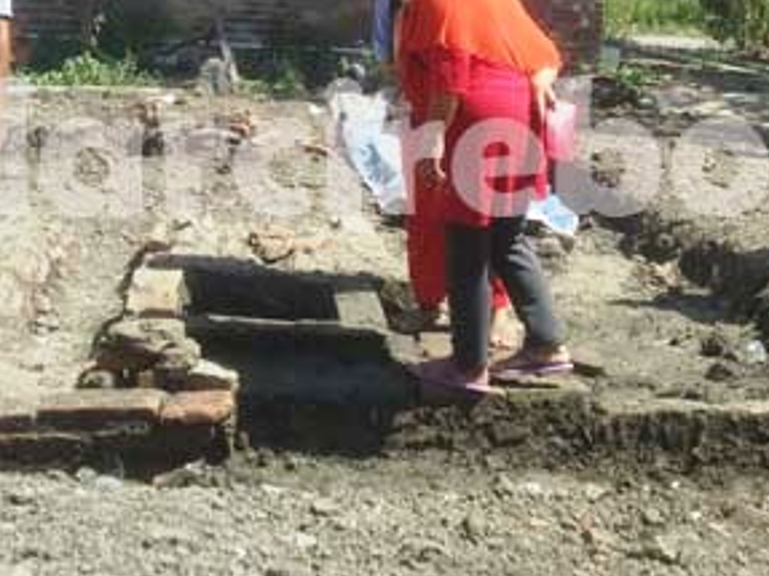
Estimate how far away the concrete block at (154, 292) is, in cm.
589.3
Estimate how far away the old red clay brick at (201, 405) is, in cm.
477.7
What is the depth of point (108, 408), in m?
4.633
